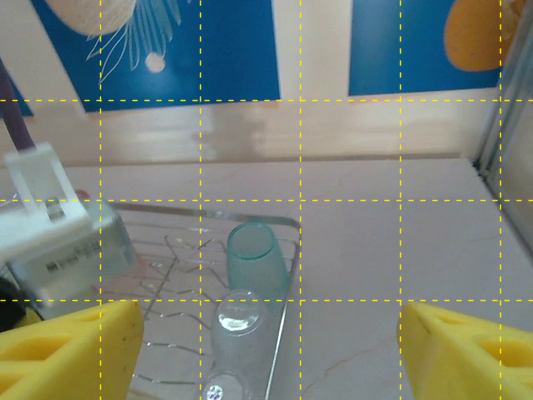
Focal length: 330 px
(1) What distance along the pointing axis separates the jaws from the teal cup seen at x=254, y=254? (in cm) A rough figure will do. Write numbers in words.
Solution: Twenty-one centimetres
